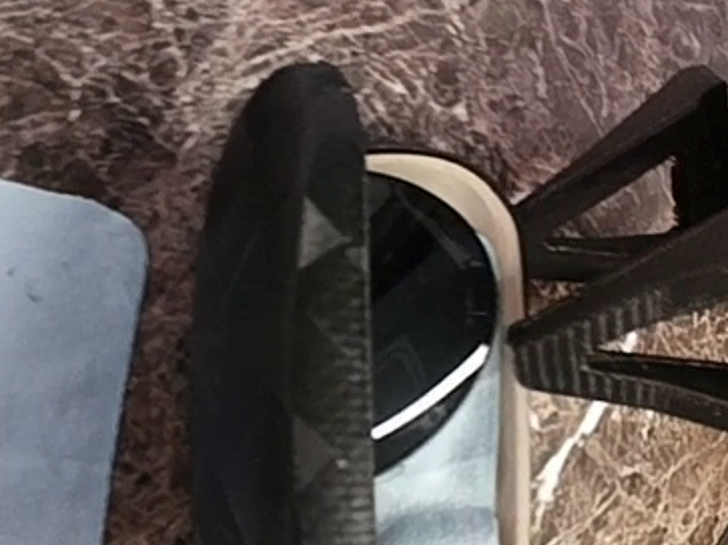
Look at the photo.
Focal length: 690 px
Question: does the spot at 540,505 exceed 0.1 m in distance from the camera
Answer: yes

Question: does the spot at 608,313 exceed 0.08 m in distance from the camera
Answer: yes

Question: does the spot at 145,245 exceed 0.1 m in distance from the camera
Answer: yes

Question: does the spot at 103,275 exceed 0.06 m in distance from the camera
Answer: yes

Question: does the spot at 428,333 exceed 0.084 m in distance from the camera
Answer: yes

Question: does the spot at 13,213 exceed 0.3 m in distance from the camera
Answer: no

